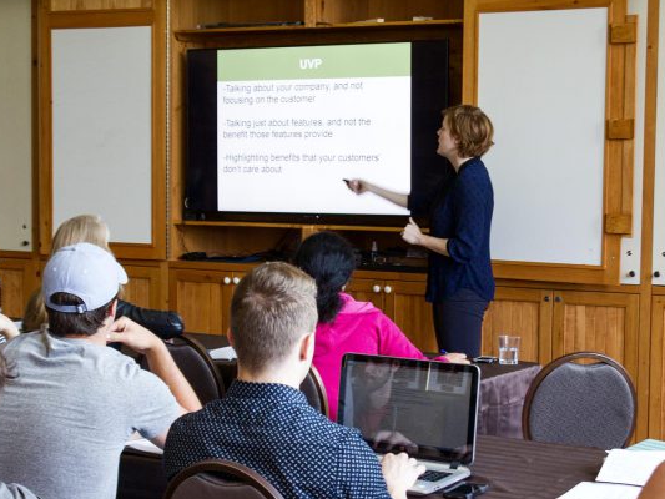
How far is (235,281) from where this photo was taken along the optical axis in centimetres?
604

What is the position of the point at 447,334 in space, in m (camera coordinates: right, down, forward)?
(0.51, 0.38, 5.06)

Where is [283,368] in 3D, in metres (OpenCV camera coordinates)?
(-0.09, 0.21, 2.05)

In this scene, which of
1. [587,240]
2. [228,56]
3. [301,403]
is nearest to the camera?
[301,403]

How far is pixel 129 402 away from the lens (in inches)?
94.3

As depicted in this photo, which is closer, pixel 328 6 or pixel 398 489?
pixel 398 489

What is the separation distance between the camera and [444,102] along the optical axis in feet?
18.5

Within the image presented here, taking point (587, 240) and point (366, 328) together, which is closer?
point (366, 328)

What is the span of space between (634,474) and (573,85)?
117 inches

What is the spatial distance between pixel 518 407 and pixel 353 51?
2497 millimetres

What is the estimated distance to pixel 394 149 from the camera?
226 inches

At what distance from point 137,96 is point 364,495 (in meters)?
4.48

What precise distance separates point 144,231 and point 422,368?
382 cm

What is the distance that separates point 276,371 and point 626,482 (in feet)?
2.88

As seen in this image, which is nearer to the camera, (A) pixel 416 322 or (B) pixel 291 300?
(B) pixel 291 300

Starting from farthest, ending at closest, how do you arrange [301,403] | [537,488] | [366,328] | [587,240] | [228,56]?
1. [228,56]
2. [587,240]
3. [366,328]
4. [537,488]
5. [301,403]

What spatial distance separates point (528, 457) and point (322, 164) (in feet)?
11.1

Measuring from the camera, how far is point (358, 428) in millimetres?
2621

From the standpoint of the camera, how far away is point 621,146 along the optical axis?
5.09 metres

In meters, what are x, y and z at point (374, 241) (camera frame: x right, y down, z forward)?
(0.23, -0.04, 6.12)

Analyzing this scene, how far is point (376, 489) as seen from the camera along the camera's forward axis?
1.97 metres

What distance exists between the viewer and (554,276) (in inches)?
206

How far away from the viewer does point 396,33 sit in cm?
593
